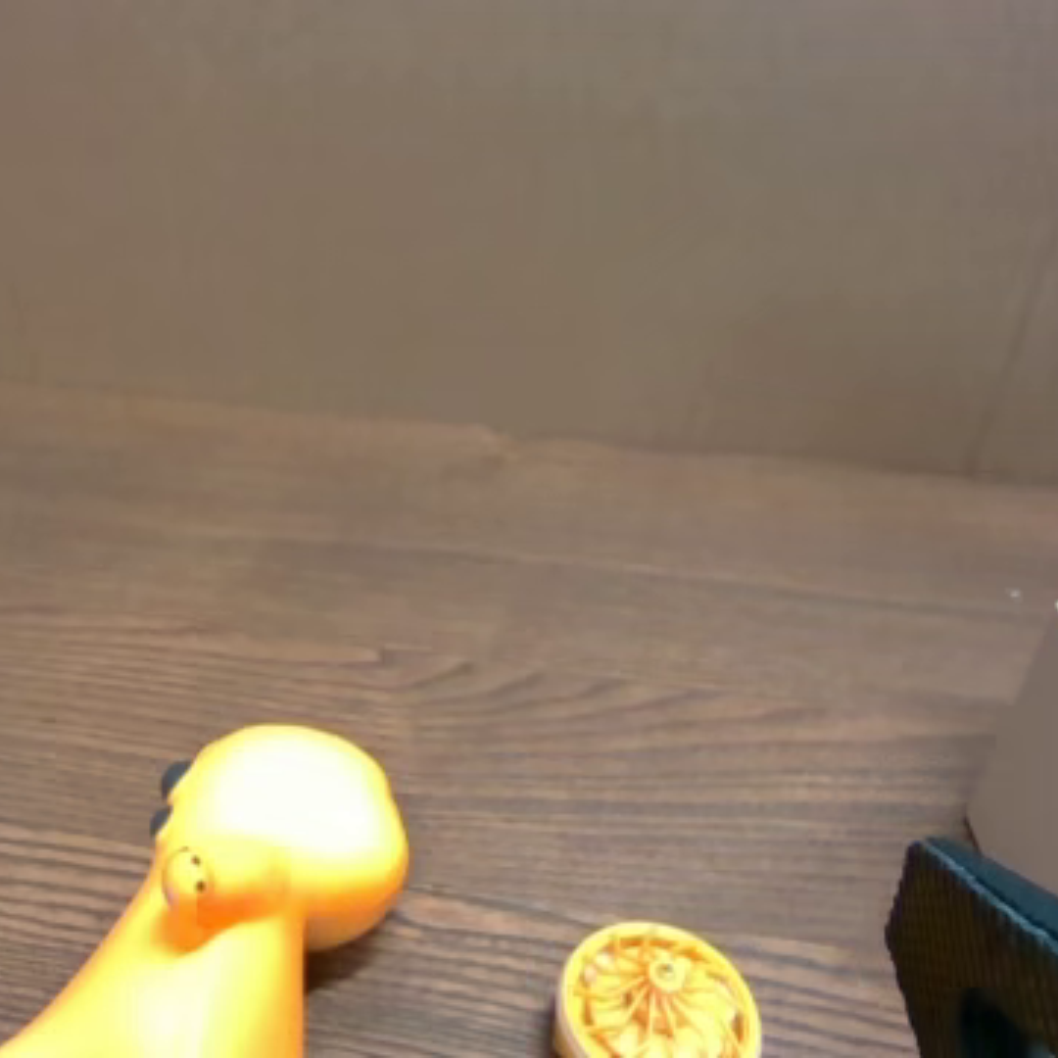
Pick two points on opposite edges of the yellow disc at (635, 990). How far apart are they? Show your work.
Actual size ≈ 5.0 cm
Opposite edges: (559, 990), (747, 990)
Size in pixels = 747 - 559 = 188 px
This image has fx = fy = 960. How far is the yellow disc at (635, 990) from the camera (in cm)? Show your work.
Depth = focal length · actual size / size in pixels = 960 · 5.0 / 188 = 25.5 cm
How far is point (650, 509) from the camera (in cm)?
53.4
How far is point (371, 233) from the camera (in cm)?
57.1
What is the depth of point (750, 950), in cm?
28.8
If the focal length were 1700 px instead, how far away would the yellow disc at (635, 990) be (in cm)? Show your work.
Depth = focal length · actual size / size in pixels = 1700 · 5.0 / 188 = 45.2 cm
